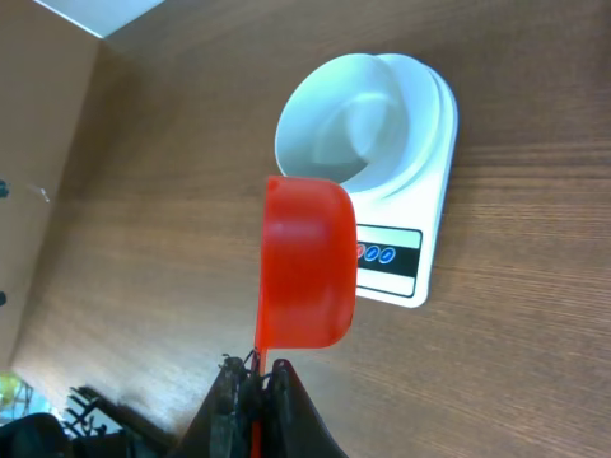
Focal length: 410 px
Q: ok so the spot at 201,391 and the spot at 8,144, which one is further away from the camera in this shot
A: The spot at 8,144, I'd say.
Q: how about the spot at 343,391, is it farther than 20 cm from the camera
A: yes
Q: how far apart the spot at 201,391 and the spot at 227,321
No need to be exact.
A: 9 cm or so.
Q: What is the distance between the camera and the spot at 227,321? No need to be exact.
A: 48 cm, roughly.
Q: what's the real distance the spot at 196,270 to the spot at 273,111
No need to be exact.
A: Roughly 23 cm in a straight line.
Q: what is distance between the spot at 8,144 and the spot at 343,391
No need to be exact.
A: Best guess: 88 cm.
